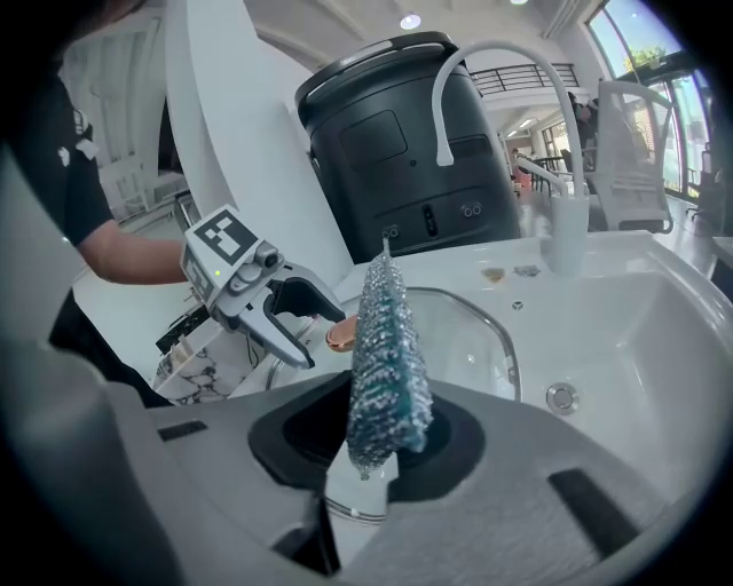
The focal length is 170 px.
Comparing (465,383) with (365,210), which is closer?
(465,383)

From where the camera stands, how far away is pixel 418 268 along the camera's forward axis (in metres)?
0.345

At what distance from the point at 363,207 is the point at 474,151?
1.116ft

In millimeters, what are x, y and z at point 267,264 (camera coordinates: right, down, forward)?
(-117, -25, 179)

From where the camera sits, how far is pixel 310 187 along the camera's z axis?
400 millimetres

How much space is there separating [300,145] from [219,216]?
380mm

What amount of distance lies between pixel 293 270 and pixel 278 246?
0.149 m

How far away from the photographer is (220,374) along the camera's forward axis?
41.2 cm

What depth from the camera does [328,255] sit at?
0.440 m

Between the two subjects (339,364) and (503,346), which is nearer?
(503,346)

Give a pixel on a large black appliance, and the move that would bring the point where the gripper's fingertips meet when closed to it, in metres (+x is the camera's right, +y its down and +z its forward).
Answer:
(389,150), offset (0.059, -0.403, 0.266)

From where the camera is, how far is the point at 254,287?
0.558 feet

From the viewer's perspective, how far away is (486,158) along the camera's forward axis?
33.4cm

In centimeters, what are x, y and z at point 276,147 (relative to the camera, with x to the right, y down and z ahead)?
(-21.8, -32.9, 30.9)

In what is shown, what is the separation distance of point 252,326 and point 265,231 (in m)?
0.226

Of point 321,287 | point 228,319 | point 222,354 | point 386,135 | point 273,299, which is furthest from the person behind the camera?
point 222,354

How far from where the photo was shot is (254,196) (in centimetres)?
27.9

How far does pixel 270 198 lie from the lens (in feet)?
1.012

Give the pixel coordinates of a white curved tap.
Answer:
[567,232]

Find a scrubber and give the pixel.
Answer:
(388, 367)
